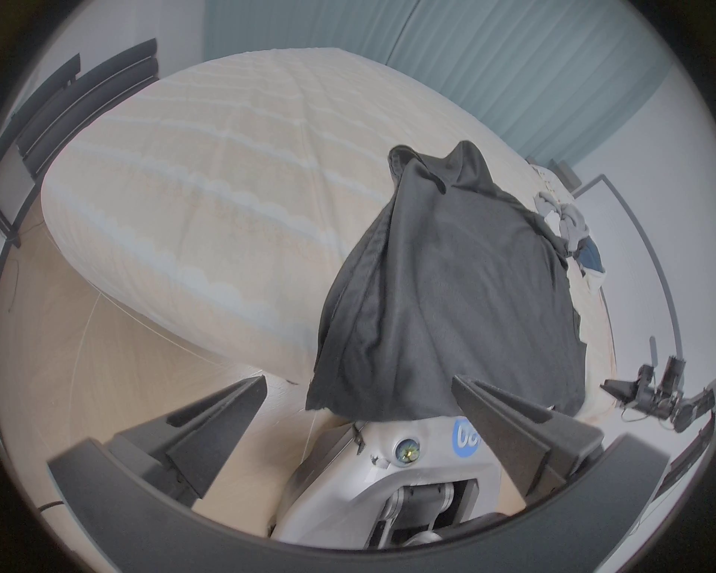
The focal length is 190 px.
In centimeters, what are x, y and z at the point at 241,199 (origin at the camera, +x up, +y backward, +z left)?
(7.2, -13.8, 9.6)

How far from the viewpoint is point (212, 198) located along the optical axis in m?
0.128

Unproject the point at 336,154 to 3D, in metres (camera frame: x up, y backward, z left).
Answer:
(0.153, -0.197, 0.024)

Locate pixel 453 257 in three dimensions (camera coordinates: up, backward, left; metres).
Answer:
(0.032, -0.198, -0.105)

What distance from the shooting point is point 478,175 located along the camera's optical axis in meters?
0.263

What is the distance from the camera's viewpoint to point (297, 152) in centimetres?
17.9

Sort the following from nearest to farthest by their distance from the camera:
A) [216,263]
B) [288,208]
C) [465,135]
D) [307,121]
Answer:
[216,263] < [288,208] < [307,121] < [465,135]

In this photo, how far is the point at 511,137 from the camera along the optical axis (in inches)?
40.30

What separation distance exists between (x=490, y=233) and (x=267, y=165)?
0.305 m

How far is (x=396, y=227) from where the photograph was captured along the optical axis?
0.165 m

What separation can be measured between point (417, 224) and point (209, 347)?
0.206 meters

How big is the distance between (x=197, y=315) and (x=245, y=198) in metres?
0.099

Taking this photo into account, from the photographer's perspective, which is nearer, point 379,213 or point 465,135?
point 379,213

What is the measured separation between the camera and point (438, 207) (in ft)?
0.708

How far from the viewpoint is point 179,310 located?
0.102 meters

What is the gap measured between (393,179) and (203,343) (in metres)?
0.248

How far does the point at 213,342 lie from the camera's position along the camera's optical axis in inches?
4.37

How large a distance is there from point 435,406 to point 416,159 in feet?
0.899

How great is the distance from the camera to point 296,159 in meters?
0.174

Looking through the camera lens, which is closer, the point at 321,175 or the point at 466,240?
the point at 321,175

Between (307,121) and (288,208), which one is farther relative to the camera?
(307,121)

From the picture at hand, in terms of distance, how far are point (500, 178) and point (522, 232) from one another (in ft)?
0.640

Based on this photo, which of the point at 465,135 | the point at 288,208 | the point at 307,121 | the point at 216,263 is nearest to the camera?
the point at 216,263
